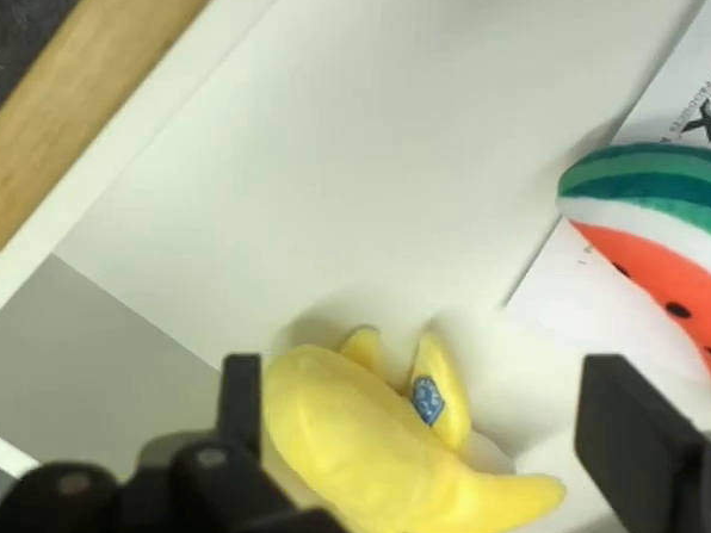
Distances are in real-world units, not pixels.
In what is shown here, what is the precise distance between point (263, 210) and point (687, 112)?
5.34 inches

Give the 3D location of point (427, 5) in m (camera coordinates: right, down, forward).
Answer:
(0.020, -0.076, 0.260)

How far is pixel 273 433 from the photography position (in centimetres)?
31.8

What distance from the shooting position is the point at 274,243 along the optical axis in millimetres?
314

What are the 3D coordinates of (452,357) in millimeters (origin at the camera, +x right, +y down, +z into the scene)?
(36, 34, 337)

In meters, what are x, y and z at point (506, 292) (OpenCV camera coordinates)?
(0.053, 0.009, 0.318)

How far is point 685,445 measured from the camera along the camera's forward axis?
0.445ft

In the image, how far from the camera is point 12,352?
0.282 metres

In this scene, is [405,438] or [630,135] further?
[405,438]

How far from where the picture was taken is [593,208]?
0.262 meters

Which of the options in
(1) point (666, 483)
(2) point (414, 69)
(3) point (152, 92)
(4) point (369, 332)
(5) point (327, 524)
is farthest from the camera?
(4) point (369, 332)

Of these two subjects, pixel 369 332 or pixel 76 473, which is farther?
pixel 369 332

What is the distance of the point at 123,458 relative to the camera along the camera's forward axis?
288mm

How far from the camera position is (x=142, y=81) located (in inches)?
6.36

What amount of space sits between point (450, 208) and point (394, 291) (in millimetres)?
40

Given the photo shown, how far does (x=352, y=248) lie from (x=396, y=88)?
62mm

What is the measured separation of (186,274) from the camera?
325mm

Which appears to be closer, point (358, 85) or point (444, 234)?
point (358, 85)

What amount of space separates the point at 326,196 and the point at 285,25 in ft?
0.199

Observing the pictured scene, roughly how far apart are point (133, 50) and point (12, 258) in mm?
60

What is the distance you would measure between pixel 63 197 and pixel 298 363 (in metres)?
0.154

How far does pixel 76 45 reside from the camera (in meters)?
0.158

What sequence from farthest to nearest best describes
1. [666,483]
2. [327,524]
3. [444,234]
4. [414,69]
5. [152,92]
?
[444,234]
[414,69]
[152,92]
[666,483]
[327,524]
